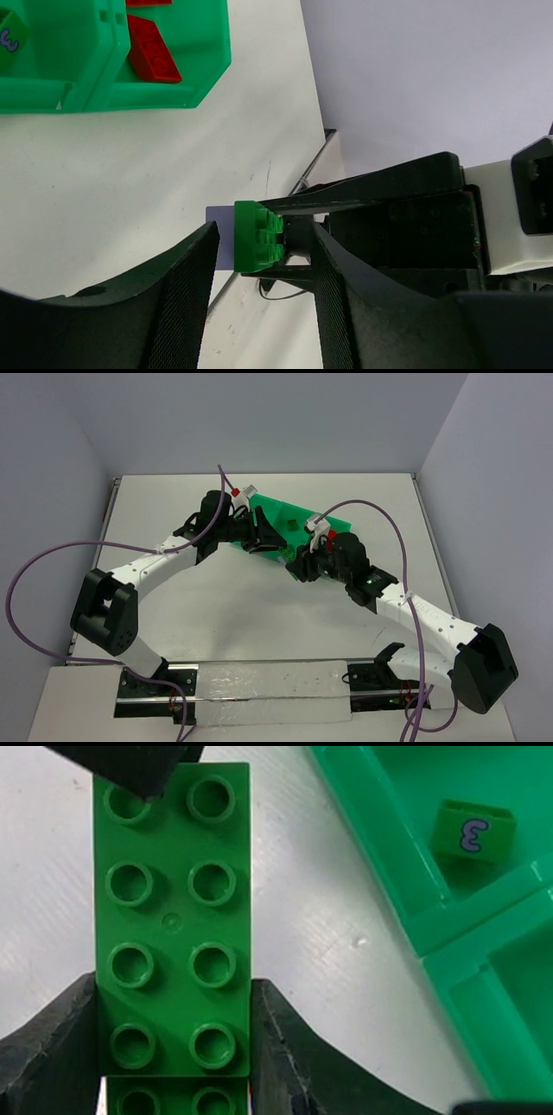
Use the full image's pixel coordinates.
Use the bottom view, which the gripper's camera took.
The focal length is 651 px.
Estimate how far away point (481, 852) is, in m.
0.268
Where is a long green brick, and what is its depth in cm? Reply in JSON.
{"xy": [174, 899], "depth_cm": 12.0}
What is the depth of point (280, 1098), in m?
0.080
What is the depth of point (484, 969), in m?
0.240
